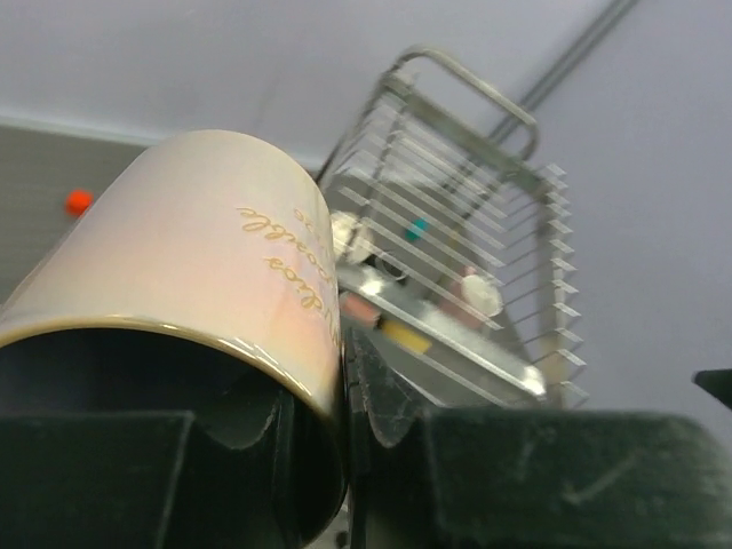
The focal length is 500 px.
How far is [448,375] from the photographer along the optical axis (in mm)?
314

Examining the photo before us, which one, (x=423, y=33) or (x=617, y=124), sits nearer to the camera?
(x=423, y=33)

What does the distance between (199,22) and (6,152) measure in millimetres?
336

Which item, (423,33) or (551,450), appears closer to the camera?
(551,450)

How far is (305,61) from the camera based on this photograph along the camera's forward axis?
0.820m

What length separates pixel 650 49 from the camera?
2.974ft

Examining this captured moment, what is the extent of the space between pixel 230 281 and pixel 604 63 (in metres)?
1.080

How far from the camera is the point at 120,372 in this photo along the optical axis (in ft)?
0.477

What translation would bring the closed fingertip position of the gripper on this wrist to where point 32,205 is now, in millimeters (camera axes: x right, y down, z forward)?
(-446, -114, 496)

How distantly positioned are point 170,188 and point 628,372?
38.03 inches

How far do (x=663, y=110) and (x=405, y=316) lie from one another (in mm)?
828

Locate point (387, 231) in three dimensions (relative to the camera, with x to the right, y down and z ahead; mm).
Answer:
(42, -89, 1032)

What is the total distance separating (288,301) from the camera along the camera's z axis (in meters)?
0.102

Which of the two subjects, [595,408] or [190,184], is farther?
[595,408]

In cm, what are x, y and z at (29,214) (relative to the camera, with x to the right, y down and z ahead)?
(-45.7, -8.2, 63.5)

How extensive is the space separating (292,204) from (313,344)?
0.161ft

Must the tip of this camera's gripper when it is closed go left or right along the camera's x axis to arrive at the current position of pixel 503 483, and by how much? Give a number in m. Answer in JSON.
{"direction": "right", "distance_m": 0.022}

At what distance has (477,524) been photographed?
0.031 metres

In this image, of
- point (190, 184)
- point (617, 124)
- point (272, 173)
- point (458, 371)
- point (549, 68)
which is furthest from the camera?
point (549, 68)

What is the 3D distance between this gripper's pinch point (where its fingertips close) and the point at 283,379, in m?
0.060

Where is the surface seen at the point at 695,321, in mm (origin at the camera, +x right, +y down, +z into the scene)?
(533, 77, 833)

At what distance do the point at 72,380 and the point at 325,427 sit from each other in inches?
3.14

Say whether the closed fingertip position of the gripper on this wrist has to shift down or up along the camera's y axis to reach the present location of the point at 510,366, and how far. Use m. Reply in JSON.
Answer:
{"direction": "down", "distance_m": 0.039}

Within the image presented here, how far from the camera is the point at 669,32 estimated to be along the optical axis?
883 millimetres

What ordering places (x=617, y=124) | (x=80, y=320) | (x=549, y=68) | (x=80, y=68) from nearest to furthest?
(x=80, y=320), (x=80, y=68), (x=617, y=124), (x=549, y=68)

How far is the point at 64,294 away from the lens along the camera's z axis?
0.085 metres

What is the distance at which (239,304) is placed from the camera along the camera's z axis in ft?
0.298
